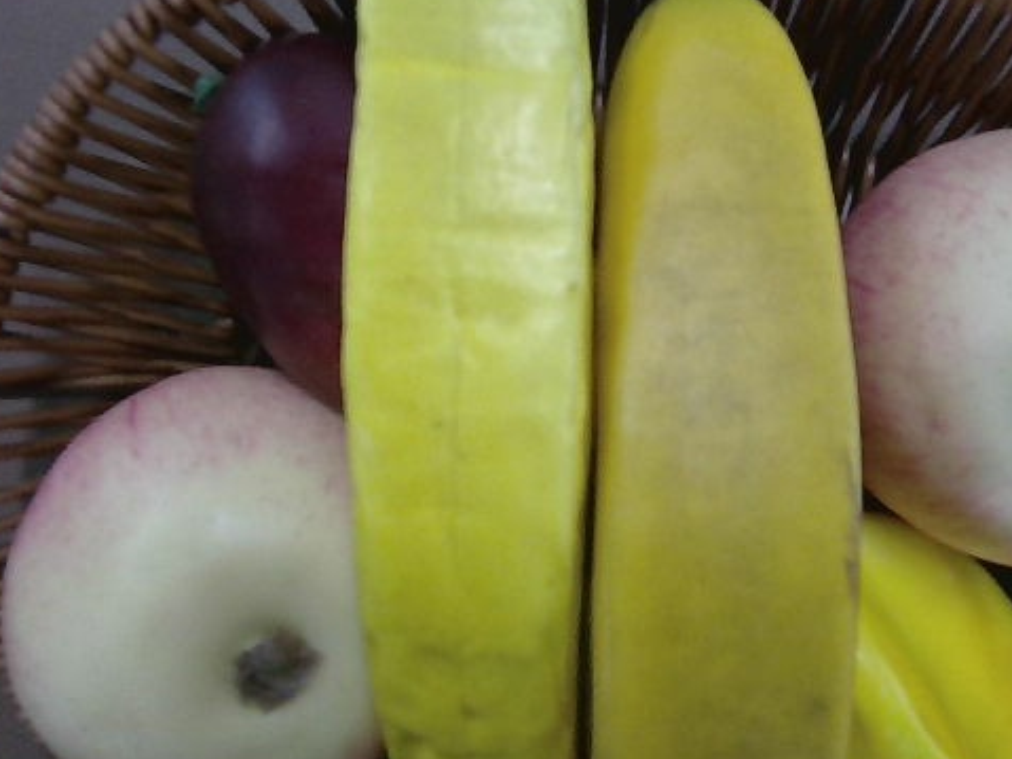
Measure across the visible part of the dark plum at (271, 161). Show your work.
Physical span ≈ 5.5 cm
Edges: (264, 349), (277, 38)
Span in the image = √((277 − 264)² + (349 − 38)²) = 311 px
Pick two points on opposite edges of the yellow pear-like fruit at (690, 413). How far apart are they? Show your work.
Physical span ≈ 3.0 cm
Edges: (598, 412), (856, 416)
Span in the image = √((856 − 598)² + (416 − 412)²) = 258 px
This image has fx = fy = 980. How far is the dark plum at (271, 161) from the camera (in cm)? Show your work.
Depth = focal length × physical span / span in the image = 980 × 5.5 / 311 = 17.3 cm
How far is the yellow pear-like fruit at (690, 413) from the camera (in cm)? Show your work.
Depth = focal length × physical span / span in the image = 980 × 3.0 / 258 = 11.4 cm
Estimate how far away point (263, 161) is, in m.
0.165
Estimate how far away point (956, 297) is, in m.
0.156
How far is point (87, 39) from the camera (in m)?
0.217
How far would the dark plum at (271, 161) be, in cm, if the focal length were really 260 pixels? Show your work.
Depth = focal length × physical span / span in the image = 260 × 5.5 / 311 = 4.6 cm
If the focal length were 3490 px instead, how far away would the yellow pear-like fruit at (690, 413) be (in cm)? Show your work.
Depth = focal length × physical span / span in the image = 3490 × 3.0 / 258 = 40.6 cm
